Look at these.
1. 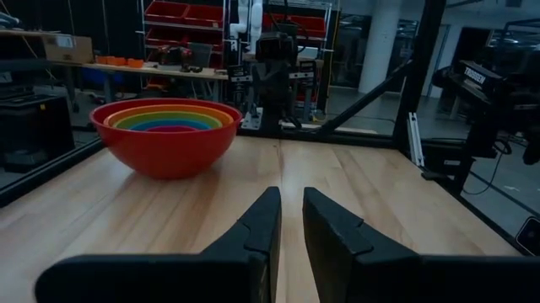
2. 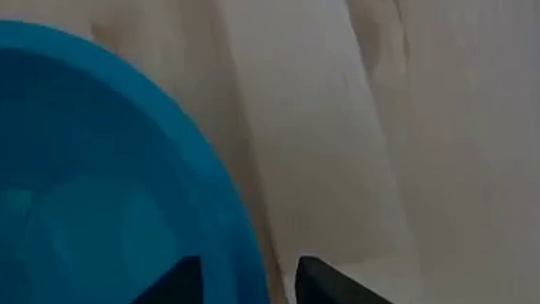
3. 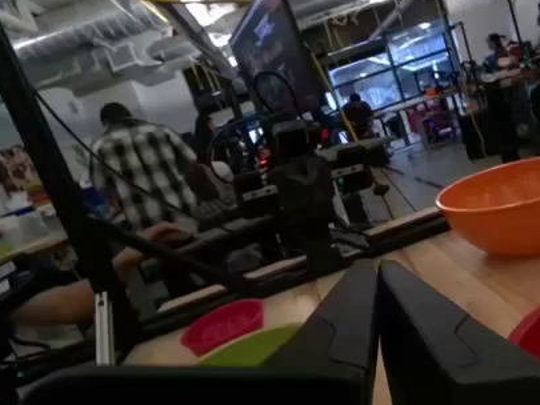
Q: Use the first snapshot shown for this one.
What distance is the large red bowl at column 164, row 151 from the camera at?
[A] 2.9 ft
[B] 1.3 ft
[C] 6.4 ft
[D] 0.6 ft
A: B
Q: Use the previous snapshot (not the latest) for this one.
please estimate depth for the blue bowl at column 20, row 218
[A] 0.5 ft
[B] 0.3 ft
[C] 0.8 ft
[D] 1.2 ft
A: A
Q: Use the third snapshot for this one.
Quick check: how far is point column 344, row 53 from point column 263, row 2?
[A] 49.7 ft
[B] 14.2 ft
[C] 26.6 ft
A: B
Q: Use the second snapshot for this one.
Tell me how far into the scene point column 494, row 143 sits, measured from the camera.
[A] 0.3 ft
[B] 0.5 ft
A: B
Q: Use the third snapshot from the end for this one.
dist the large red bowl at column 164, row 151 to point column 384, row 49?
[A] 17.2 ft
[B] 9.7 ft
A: A
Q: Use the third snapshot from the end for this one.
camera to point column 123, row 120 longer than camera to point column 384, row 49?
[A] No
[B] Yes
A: A
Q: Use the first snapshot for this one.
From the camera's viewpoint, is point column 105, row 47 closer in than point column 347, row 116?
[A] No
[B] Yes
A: A
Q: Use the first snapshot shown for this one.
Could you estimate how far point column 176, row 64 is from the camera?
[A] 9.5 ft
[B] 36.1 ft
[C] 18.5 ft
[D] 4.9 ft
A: A
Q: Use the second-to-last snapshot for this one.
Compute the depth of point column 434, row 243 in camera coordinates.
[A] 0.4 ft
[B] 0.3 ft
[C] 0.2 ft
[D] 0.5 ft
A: D
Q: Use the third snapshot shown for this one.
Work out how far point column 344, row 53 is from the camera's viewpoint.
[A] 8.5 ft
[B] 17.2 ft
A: B
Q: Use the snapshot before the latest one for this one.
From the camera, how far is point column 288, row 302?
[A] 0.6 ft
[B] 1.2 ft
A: A
